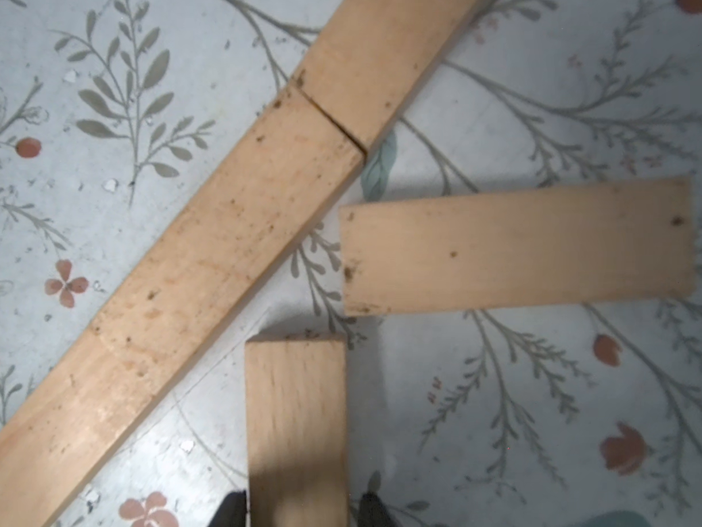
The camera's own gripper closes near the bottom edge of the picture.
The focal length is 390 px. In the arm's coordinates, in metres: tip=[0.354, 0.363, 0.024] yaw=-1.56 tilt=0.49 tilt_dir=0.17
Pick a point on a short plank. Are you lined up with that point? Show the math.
Short plank: pixel (588, 243)
Where the gripper would land: (307, 516)
Offset right in the picture ≈ 0.063 m
Offset up in the picture ≈ 0.061 m
Picture right, in the arm's axes = (cos(yaw), sin(yaw)) = (cos(-1.56), sin(-1.56)) = (0.011, -1.000)
Picture up, in the arm's axes = (-sin(yaw), cos(yaw)) = (1.000, 0.011)
Move = offset right · picture right + offset up · picture up = 0.063 · (0.011, -1.000) + 0.061 · (1.000, 0.011) = (0.062, -0.062) m
Target = tip + move = (0.354, 0.363) + (0.062, -0.062) = (0.416, 0.301) m
Distance to move = √(0.062² + (-0.062)²) = 0.088 m
Lined up (within 0.02 m)? 0.088 ≥ 0.02, so no
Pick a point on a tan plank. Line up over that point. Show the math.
Tan plank: pixel (282, 178)
Where the gripper would land: (307, 516)
Offset right in the picture ≈ -0.006 m
Offset up in the picture ≈ 0.076 m
Picture right, in the arm's axes = (cos(yaw), sin(yaw)) = (cos(-1.56), sin(-1.56)) = (0.011, -1.000)
Picture up, in the arm's axes = (-sin(yaw), cos(yaw)) = (1.000, 0.011)
Move = offset right · picture right + offset up · picture up = -0.006 · (0.011, -1.000) + 0.076 · (1.000, 0.011) = (0.076, 0.007) m
Target = tip + move = (0.354, 0.363) + (0.076, 0.007) = (0.430, 0.370) m
Distance to move = √(0.076² + 0.007²) = 0.076 m
Lined up before moving (within 0.02 m)? 0.076 ≥ 0.02, so no
